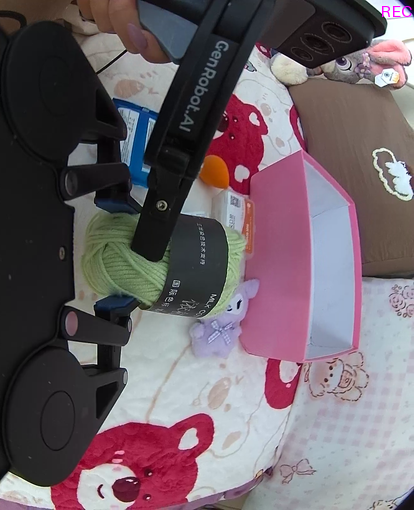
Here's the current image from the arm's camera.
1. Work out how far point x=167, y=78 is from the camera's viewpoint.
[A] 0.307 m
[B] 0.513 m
[A] 0.307 m
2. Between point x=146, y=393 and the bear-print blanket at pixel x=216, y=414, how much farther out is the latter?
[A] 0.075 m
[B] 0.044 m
[B] 0.044 m
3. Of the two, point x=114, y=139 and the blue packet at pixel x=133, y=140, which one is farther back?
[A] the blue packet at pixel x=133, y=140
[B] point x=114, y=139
[A] the blue packet at pixel x=133, y=140
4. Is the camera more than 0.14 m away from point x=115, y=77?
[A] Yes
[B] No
[A] Yes
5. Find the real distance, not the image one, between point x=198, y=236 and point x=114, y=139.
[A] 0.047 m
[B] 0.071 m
[B] 0.071 m
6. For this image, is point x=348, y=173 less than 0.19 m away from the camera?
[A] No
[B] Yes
[A] No
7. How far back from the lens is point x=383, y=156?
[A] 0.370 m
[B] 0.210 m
[A] 0.370 m
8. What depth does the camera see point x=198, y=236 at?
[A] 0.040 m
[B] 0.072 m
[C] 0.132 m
[C] 0.132 m
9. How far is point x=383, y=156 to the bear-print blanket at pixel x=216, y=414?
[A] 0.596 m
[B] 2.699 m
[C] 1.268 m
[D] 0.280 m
[A] 0.596 m
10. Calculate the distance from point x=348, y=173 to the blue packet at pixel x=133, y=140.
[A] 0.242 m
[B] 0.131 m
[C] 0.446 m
[C] 0.446 m
